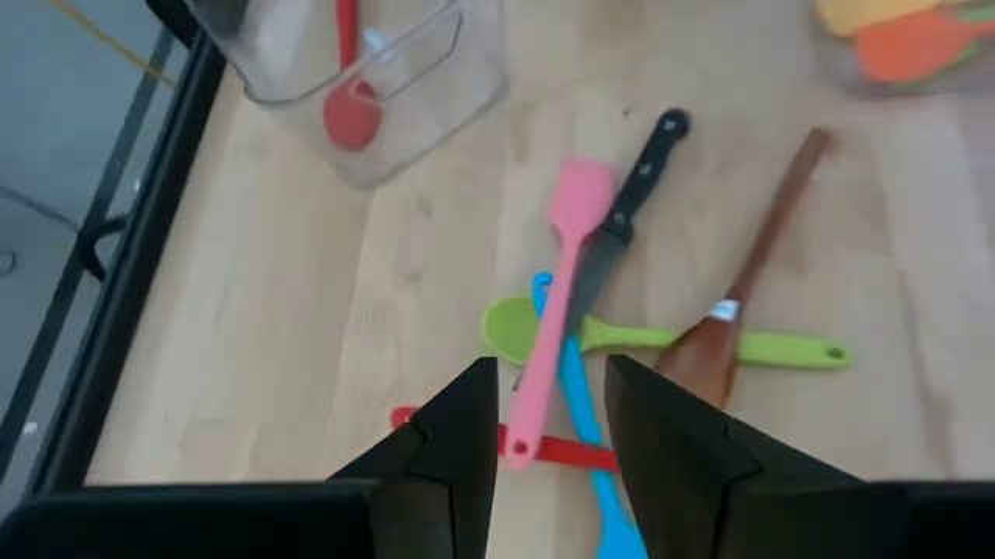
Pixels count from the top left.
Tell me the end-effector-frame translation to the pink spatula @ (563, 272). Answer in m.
The hand-frame displacement from the fingertips to the pink spatula @ (563, 272) is 0.025 m to the right, 0.037 m down and 0.177 m forward.

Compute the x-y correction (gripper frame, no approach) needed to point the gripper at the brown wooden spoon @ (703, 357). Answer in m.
Move 0.094 m to the right and 0.070 m down.

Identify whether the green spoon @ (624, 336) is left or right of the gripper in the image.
Right, that's it.

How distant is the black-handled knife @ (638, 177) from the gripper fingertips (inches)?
The gap is 9.0 in.

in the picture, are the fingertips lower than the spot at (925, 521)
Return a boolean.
False.

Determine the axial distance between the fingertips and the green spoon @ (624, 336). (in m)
Roughly 0.160 m.

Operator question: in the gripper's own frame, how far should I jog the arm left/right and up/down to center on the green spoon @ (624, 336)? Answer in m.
The in-plane displacement from the gripper axis to the green spoon @ (624, 336) amounts to 0.058 m to the right and 0.068 m down.

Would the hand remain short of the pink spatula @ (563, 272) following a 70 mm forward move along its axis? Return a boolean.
true

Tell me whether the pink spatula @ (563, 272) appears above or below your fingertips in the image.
The pink spatula @ (563, 272) appears above the fingertips in the image.

